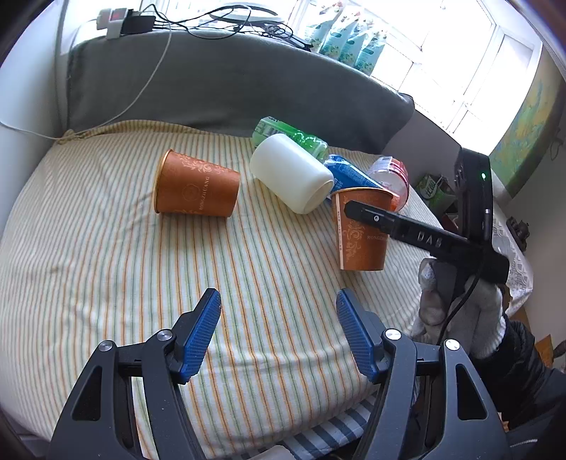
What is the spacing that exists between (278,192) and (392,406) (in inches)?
9.76

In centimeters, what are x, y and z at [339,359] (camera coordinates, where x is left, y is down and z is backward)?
(-5.7, 11.8, -17.7)

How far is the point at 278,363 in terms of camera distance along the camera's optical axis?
0.528 ft

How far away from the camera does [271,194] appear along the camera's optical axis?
0.29 metres

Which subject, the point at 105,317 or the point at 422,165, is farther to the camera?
the point at 422,165

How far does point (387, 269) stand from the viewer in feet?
0.89

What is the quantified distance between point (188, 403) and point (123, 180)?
0.880 feet

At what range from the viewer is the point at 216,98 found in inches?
13.49

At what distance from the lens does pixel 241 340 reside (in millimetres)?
167

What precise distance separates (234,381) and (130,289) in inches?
4.74

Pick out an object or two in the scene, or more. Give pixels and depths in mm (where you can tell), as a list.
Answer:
- green bottle [294, 136]
- red-labelled bottle [393, 177]: 297 mm
- white tumbler [292, 173]: 245 mm
- grey backrest [230, 81]: 324 mm
- cushion [106, 265]: 161 mm
- blue-labelled bottle [348, 173]: 283 mm

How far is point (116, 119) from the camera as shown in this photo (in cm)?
29.1

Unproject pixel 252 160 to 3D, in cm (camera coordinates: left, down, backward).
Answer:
(3.5, -9.6, -26.9)

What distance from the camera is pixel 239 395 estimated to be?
0.14 m

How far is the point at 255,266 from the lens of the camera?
217 millimetres

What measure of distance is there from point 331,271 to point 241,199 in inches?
5.63

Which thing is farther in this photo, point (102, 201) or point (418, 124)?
point (418, 124)

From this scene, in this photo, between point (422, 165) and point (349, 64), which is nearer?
point (349, 64)
